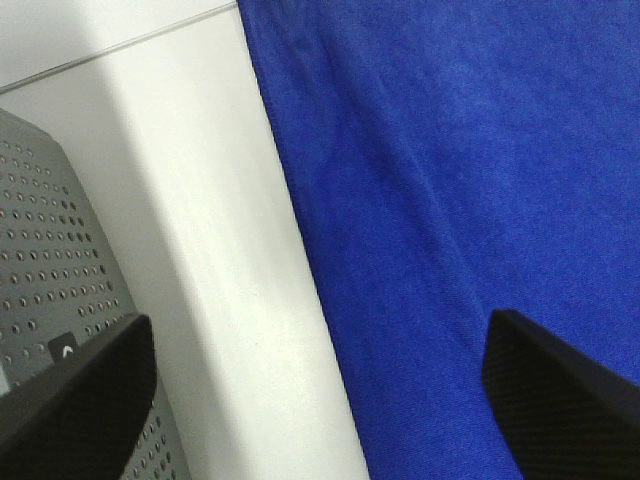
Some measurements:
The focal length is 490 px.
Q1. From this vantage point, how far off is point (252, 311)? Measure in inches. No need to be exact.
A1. 13 inches.

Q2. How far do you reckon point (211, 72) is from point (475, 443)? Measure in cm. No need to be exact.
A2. 30 centimetres.

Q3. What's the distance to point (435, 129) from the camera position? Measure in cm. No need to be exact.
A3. 33 centimetres.

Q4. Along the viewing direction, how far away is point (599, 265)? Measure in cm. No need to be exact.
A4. 32 centimetres.

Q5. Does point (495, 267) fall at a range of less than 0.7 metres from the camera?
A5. Yep.

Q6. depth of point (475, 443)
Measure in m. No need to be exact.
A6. 0.32 metres.

